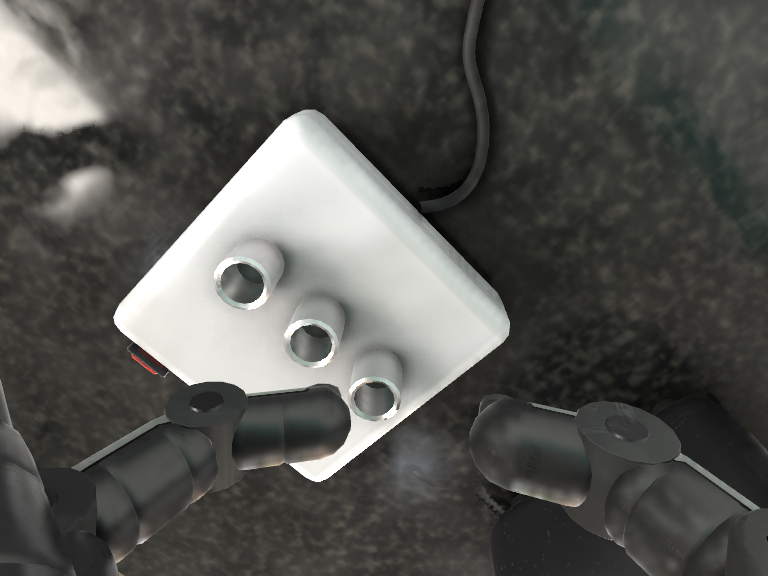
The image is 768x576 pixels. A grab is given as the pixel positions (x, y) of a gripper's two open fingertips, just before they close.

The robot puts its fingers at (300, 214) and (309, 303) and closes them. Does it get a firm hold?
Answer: No

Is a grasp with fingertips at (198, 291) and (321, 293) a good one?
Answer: No

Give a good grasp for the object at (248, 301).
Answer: [[192, 265], [318, 266]]

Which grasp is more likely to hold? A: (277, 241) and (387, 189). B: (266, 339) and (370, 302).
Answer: B

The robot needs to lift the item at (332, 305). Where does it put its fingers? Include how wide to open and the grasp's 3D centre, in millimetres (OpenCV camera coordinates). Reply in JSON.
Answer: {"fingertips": [[299, 377], [335, 263]], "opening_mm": 64, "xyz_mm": [-32, 17, 255]}

